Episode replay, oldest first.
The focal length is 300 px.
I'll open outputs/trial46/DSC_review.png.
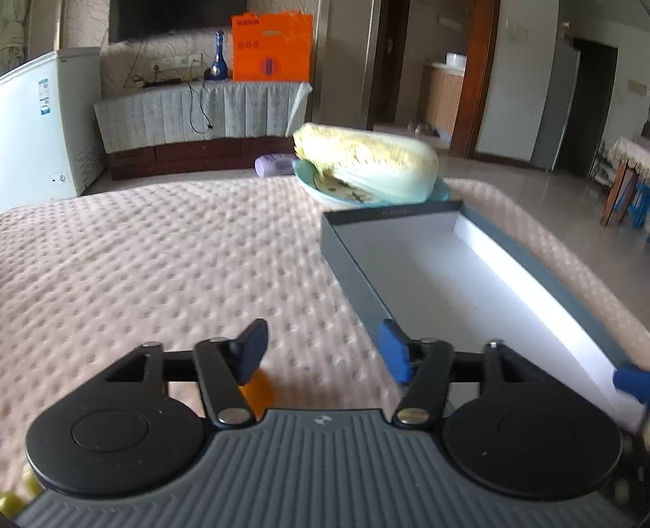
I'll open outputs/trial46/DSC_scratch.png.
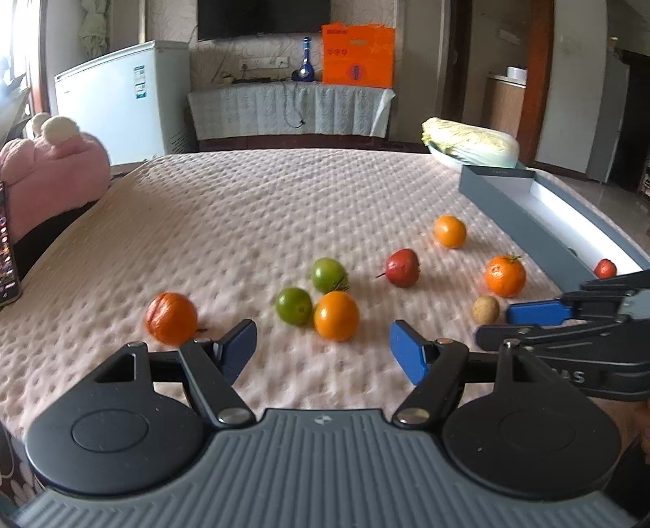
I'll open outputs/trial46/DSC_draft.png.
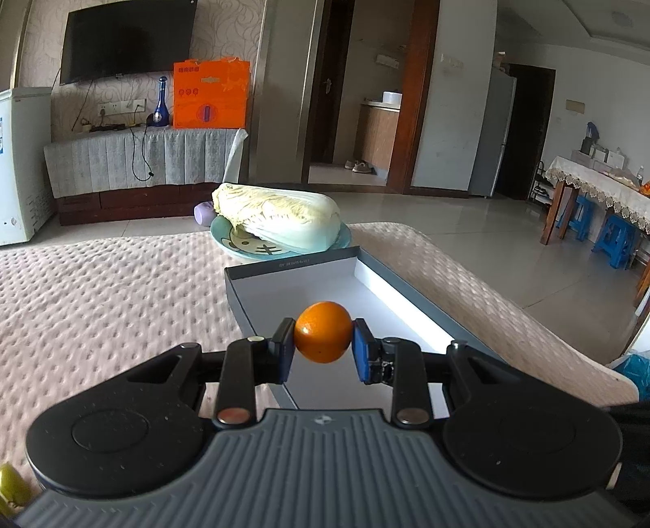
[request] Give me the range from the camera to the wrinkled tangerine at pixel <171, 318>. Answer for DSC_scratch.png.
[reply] 0.181 m.
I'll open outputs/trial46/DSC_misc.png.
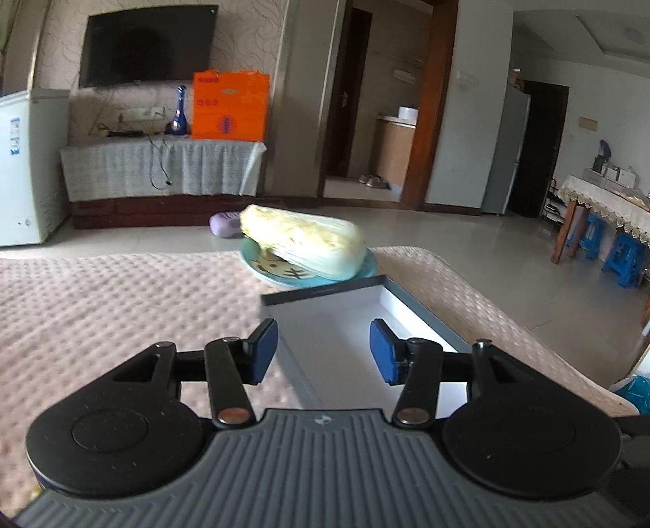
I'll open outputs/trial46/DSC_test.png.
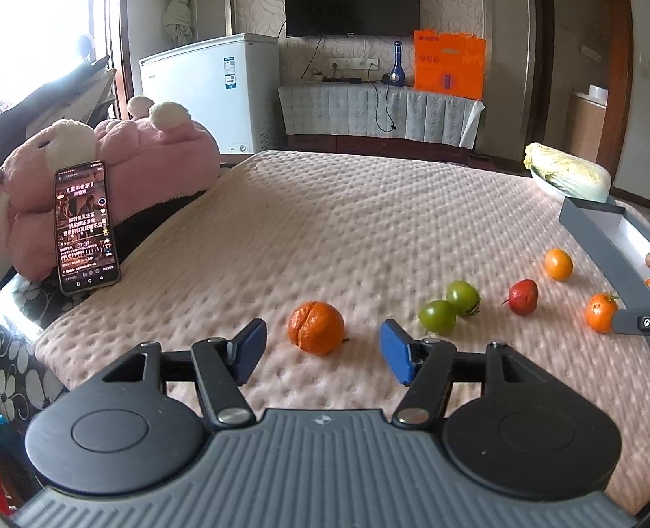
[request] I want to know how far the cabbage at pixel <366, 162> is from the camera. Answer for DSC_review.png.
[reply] 0.349 m.
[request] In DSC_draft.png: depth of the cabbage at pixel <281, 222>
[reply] 0.396 m.
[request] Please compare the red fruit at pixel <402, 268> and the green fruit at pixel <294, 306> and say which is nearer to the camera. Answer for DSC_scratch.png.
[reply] The green fruit.
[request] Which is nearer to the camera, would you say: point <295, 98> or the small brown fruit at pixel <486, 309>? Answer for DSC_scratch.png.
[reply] The small brown fruit at pixel <486, 309>.
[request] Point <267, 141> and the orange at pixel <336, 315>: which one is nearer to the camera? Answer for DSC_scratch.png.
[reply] The orange at pixel <336, 315>.
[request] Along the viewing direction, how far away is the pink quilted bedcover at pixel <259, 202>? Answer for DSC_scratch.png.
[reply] 0.377 m.
